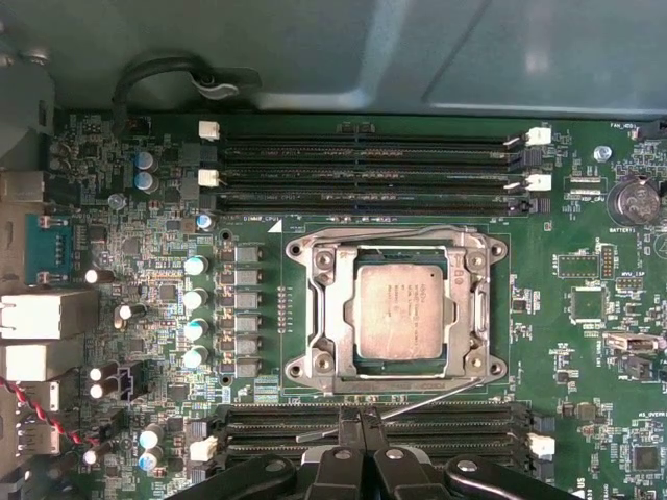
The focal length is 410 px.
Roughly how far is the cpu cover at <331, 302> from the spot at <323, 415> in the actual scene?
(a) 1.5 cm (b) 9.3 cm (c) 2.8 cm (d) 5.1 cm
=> (d)
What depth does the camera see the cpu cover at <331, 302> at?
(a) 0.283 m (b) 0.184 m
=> (b)
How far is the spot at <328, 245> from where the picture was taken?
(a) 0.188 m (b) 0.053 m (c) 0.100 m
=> (a)
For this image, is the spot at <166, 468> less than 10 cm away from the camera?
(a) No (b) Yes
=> (a)
